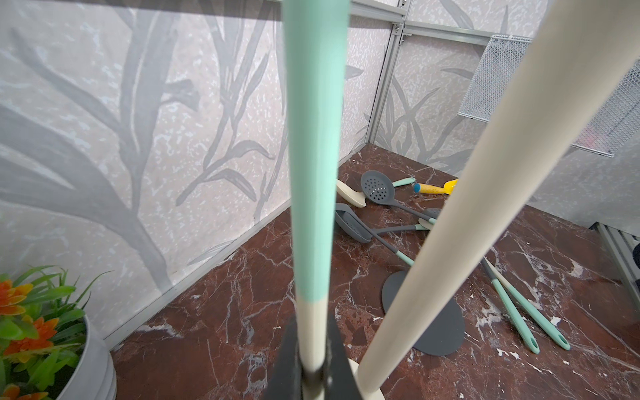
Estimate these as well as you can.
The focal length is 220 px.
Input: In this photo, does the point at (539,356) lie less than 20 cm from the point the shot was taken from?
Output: No
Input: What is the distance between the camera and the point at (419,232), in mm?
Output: Around 541 mm
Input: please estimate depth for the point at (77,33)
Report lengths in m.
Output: Around 0.20 m
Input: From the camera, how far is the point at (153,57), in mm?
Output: Around 246 mm
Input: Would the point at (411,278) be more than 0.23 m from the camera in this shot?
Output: No
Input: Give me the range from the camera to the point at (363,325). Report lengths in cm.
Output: Around 36 cm
